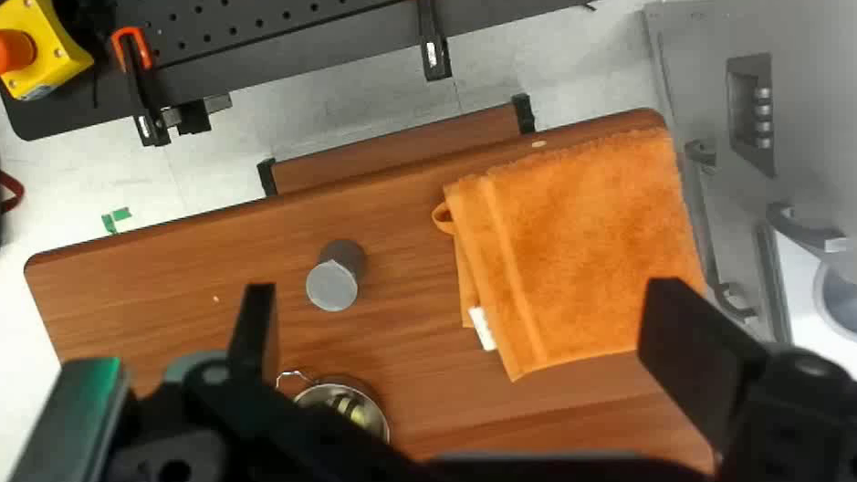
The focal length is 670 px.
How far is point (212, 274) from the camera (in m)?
0.627
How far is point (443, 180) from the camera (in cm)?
56.7
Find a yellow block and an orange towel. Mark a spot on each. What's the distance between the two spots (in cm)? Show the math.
Yellow block: pixel (24, 15), depth: about 58.4 cm
Orange towel: pixel (567, 225), depth: about 53.9 cm
Difference across the image: about 49.3 cm
Depth difference = 58.4 - 53.9 = 4.5 cm
Straight-line distance = sqrt(difference across the image^2 + depth difference^2) = sqrt(49.3^2 + 4.5^2) = 49.5 cm
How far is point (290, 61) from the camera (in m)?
0.587
